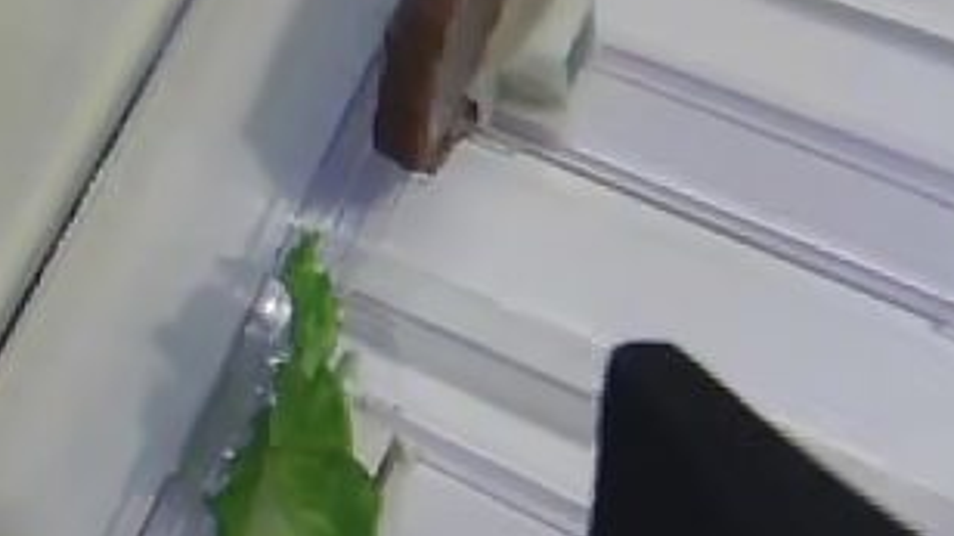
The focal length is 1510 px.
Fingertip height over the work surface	243 mm.
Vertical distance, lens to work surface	366 mm.
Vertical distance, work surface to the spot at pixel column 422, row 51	85 mm.
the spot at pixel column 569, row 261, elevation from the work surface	0 mm.
